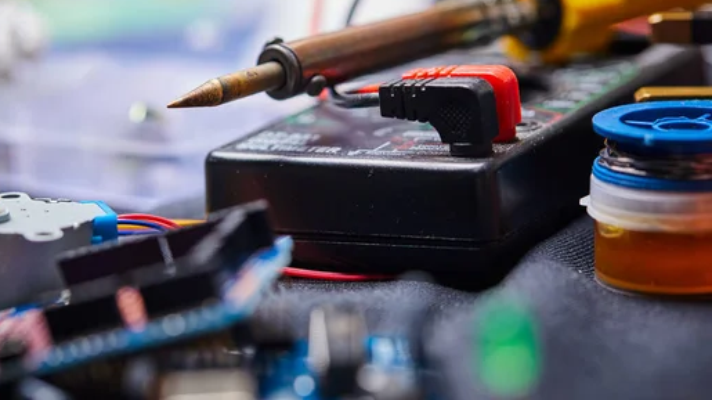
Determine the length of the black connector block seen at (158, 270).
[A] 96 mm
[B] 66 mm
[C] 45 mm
C
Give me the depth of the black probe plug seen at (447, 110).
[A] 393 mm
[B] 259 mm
A
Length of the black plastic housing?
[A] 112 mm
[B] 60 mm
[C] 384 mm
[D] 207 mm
A
